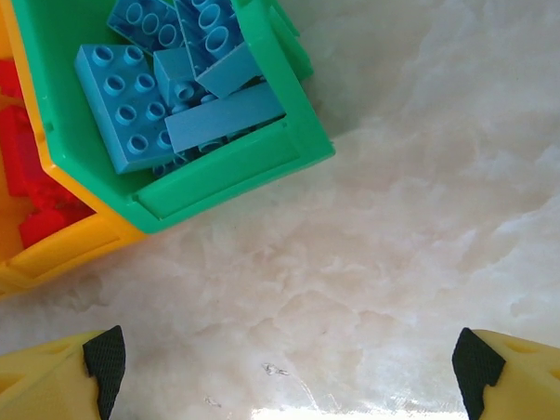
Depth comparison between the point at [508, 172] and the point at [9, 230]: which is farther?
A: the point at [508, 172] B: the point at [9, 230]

B

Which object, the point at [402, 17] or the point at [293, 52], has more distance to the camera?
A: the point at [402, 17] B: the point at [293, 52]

A

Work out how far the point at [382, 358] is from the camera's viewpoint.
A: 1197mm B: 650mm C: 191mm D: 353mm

C

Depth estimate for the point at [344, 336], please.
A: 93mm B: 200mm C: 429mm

B

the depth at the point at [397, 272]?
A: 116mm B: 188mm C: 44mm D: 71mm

B

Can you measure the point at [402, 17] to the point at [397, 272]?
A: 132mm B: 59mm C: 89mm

A

